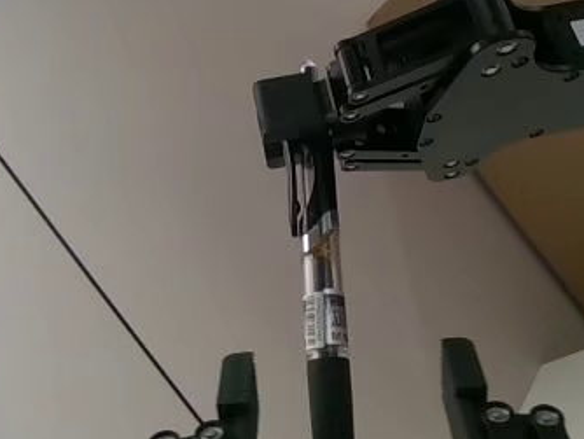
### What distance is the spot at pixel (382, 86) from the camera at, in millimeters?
That's 201 millimeters.

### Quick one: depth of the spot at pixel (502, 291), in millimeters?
Roughly 871 millimeters from the viewpoint.

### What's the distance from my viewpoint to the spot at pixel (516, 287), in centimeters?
I'd estimate 88.7 centimeters.

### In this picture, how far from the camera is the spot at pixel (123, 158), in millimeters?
Approximately 647 millimeters.

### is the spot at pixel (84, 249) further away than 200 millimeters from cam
yes

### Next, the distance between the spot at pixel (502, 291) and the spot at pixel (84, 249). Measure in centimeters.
approx 52.2 centimeters

